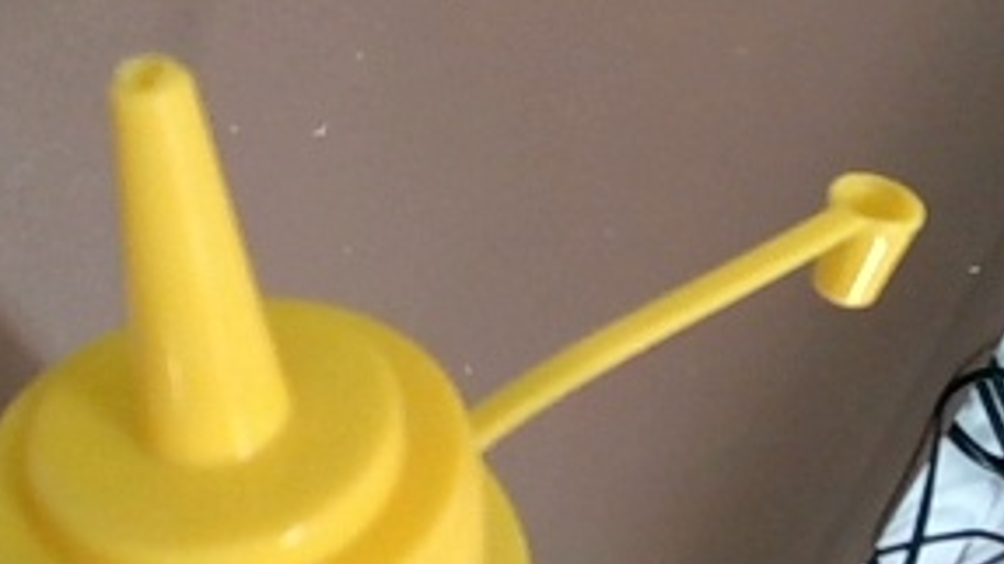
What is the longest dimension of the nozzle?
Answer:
Approximately 1.2 inches.
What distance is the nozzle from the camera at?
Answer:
Approximately 3.8 inches.
